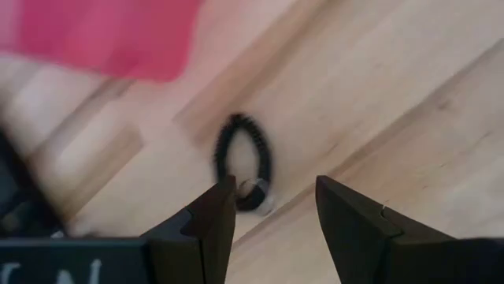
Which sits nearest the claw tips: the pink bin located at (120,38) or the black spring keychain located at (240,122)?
The black spring keychain.
